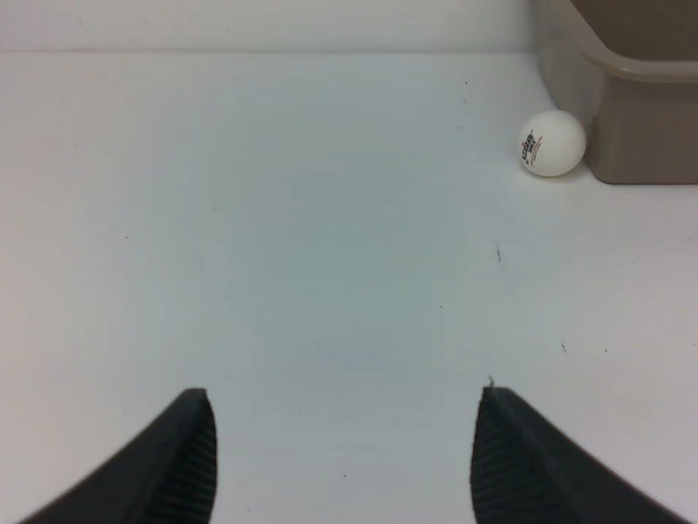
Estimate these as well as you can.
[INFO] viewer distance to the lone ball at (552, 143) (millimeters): 394
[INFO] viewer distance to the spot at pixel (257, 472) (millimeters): 255
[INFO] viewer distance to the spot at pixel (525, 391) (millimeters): 290
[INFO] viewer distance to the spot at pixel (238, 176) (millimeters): 412
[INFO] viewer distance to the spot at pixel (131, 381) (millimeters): 287
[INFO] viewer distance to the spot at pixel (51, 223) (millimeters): 372
